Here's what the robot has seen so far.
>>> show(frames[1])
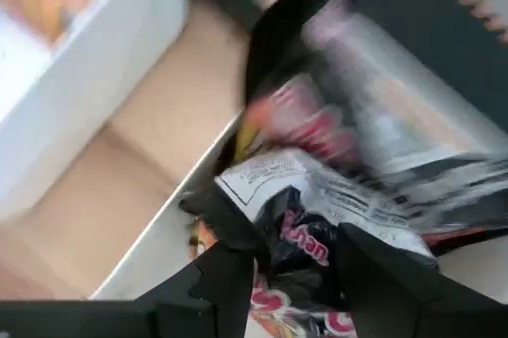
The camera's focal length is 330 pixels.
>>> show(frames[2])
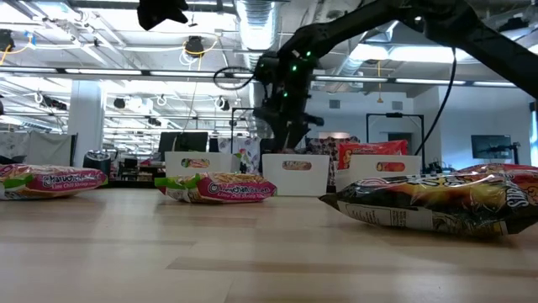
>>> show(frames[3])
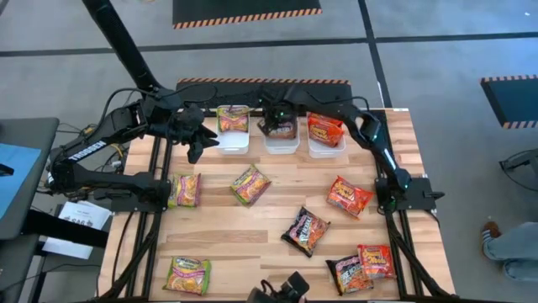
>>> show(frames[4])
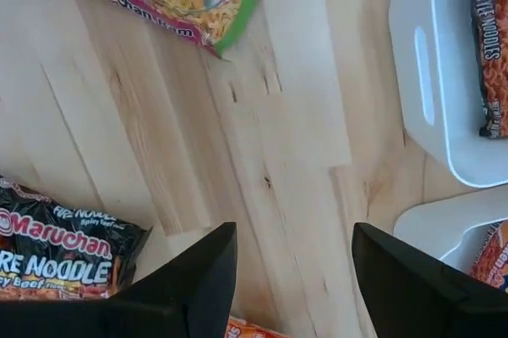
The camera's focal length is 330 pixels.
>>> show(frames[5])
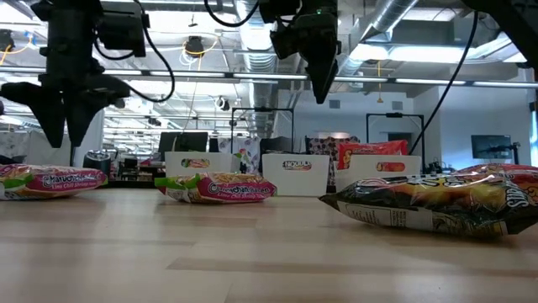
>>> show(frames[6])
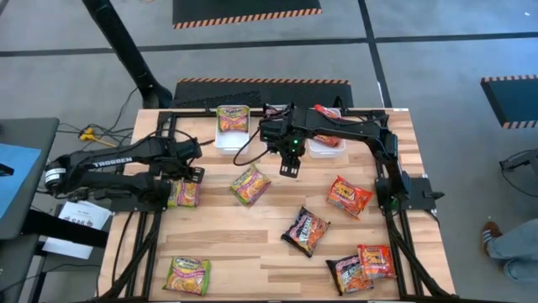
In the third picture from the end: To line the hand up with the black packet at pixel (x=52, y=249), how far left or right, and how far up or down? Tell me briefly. The move is 185 millimeters to the left and 88 millimeters down.
